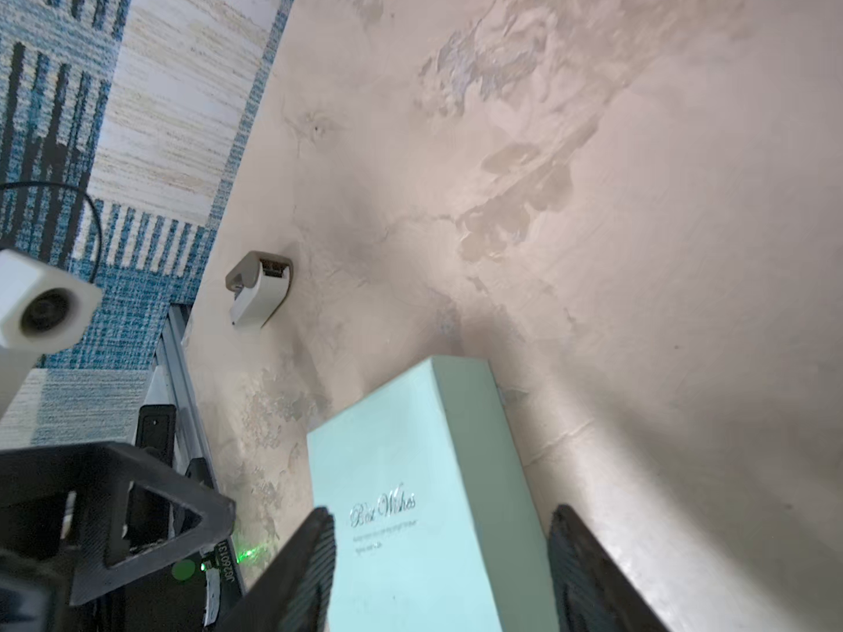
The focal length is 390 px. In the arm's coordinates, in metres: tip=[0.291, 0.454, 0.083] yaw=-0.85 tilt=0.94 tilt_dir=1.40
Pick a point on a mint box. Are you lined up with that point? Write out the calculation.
Mint box: pixel (417, 472)
Going straight down, the gripper lands at: (555, 491)
Offset right in the picture: about -0.038 m
Offset up in the picture: about 0.005 m
Picture right, in the arm's axes = (cos(yaw), sin(yaw)) = (cos(-0.85), sin(-0.85)) = (0.660, -0.751)
Picture up, in the arm's axes = (-sin(yaw), cos(yaw)) = (0.751, 0.660)
Move = offset right * picture right + offset up * picture up = -0.038 * (0.660, -0.751) + 0.005 * (0.751, 0.660) = (-0.021, 0.032) m
New position = tip + move = (0.291, 0.454) + (-0.021, 0.032) = (0.270, 0.486) m
Distance to move = sqrt((-0.021)^2 + 0.032^2) = 0.038 m
Lined up (within 0.02 m)? 0.038 >= 0.02, so no
